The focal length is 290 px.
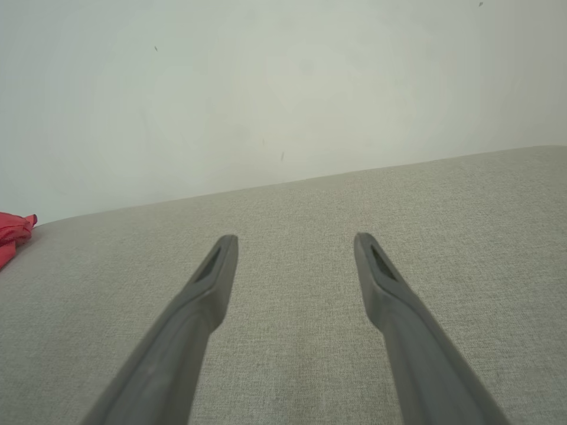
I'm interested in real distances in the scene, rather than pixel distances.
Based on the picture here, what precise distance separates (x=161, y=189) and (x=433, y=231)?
62.8cm

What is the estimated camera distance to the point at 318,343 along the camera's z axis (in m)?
0.20

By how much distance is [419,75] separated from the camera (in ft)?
1.73

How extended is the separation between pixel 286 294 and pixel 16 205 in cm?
91.7

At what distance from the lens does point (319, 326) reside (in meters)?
0.21

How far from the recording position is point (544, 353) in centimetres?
15.5

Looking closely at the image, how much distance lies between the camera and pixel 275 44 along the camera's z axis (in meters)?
0.55

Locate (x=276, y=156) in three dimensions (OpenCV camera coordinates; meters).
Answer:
(-0.013, -0.120, 0.639)

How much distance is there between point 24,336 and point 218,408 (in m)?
0.24

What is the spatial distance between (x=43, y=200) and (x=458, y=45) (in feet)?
3.30

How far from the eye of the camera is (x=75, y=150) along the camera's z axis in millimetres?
709

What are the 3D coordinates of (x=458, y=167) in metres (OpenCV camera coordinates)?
(0.246, -0.064, 0.393)

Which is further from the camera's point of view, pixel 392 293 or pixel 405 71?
pixel 405 71

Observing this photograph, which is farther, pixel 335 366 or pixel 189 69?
pixel 189 69

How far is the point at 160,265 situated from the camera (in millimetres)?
332

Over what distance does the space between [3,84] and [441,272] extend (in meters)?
0.92

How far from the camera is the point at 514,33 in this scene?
471 mm

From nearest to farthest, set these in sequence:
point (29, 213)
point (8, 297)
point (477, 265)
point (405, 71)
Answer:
point (477, 265) < point (8, 297) < point (405, 71) < point (29, 213)

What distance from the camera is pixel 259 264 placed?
11.42 inches

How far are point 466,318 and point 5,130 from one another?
0.98 meters

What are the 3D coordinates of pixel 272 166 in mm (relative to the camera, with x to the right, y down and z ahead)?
(-22, -101, 649)

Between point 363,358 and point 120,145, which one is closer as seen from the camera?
point 363,358

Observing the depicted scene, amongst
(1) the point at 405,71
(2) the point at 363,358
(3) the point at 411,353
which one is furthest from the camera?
(1) the point at 405,71
